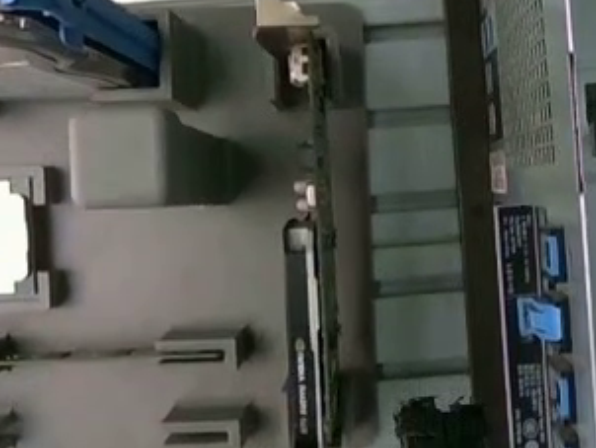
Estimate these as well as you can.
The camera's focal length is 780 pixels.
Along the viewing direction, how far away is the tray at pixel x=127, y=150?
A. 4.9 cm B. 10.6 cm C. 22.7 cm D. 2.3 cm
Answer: C
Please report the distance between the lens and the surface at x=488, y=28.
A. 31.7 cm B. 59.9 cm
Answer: A
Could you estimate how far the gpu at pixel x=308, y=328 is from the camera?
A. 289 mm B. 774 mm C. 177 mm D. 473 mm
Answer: A
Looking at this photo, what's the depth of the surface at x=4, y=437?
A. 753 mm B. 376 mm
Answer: B
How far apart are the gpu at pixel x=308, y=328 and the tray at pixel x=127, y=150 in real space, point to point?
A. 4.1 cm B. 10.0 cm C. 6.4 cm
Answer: B
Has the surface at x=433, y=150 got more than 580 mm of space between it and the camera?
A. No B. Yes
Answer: A
